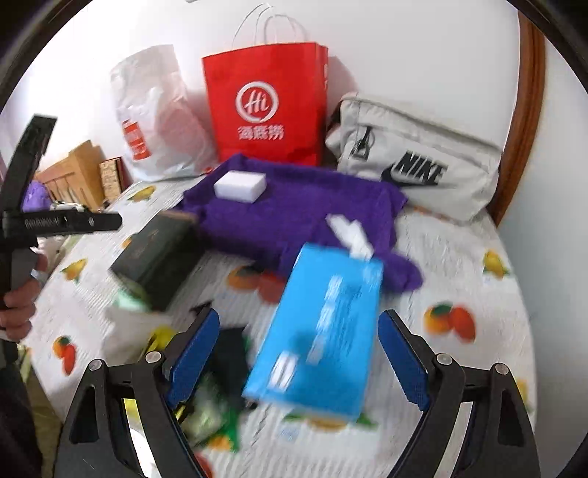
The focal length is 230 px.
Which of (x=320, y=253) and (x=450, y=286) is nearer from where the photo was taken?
(x=320, y=253)

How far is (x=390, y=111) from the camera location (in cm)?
31.3

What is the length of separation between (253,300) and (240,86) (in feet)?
1.26

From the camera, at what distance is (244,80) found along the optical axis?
32.7 centimetres

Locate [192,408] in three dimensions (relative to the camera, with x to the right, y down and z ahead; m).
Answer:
(-0.092, 0.136, 0.143)

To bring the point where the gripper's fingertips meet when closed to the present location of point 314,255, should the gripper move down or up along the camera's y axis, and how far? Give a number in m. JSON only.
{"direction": "up", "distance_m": 0.031}

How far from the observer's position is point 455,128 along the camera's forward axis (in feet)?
0.94

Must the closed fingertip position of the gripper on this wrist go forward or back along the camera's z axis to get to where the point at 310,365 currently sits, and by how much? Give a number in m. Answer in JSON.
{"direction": "forward", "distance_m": 0.022}

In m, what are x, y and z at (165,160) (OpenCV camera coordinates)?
(-0.293, -0.197, 0.408)

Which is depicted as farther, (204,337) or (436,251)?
(436,251)

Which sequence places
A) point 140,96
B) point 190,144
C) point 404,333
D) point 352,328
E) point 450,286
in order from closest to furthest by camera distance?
point 404,333
point 352,328
point 450,286
point 140,96
point 190,144

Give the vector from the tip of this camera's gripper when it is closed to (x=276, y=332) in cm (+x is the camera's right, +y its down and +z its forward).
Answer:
(-1.9, 2.9, 4.3)

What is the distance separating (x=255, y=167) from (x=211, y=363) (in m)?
0.36

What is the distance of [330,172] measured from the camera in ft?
1.29

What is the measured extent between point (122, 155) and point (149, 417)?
0.97 meters

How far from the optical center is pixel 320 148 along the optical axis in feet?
1.41

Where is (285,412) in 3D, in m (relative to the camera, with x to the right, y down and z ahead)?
(-0.012, 0.150, 0.170)

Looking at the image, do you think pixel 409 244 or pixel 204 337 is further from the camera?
pixel 409 244

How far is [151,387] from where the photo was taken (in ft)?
0.17

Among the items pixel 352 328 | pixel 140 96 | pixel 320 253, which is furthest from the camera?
pixel 140 96

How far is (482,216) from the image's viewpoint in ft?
1.24

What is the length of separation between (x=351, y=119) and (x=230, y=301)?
360 millimetres

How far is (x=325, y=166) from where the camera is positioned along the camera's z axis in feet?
1.57

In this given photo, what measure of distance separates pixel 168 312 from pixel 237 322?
3.75 inches

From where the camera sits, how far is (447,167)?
12.18 inches

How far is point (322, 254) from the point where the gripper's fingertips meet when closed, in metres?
0.10

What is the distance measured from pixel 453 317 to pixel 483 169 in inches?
10.94
